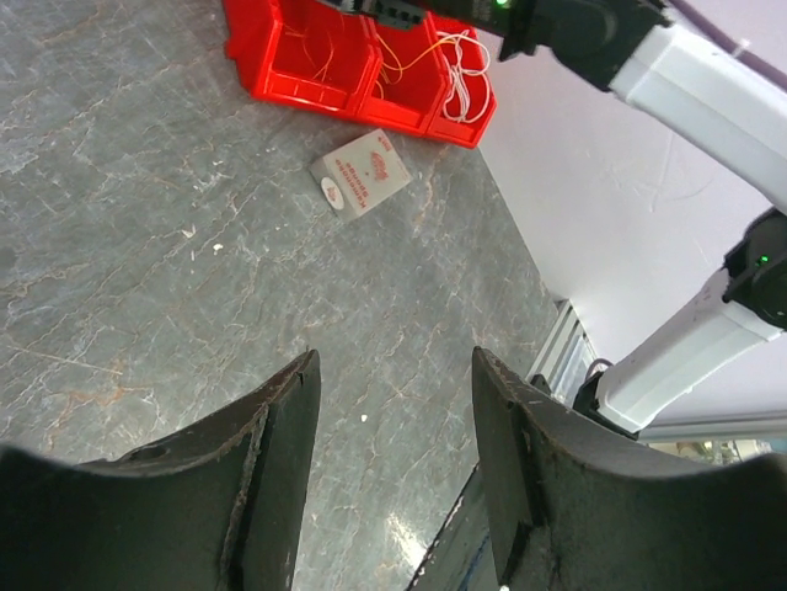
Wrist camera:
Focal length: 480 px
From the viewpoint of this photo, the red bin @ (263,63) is 0.406 m away.
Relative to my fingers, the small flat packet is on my left.
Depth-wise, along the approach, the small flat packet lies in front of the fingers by 0.334 m.
